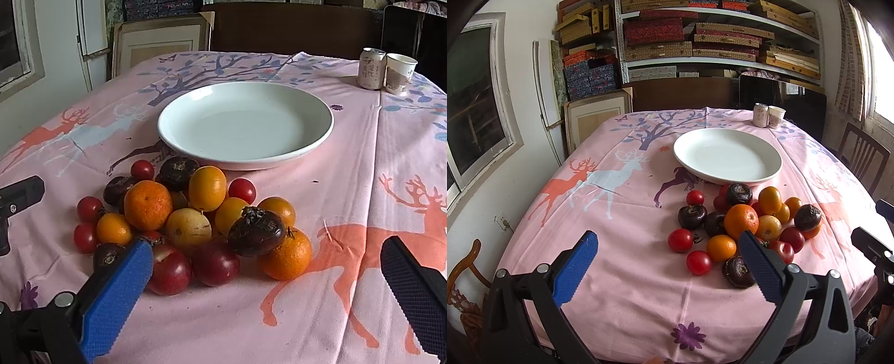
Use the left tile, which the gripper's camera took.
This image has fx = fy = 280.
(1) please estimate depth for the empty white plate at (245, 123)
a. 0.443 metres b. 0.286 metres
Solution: a. 0.443 metres
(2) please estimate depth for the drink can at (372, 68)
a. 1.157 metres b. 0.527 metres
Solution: b. 0.527 metres
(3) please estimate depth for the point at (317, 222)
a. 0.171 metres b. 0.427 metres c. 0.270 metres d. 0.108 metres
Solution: c. 0.270 metres
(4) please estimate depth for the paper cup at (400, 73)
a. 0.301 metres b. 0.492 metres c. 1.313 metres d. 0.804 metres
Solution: b. 0.492 metres
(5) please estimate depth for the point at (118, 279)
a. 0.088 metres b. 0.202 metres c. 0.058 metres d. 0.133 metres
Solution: a. 0.088 metres
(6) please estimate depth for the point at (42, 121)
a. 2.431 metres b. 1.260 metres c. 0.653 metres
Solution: b. 1.260 metres
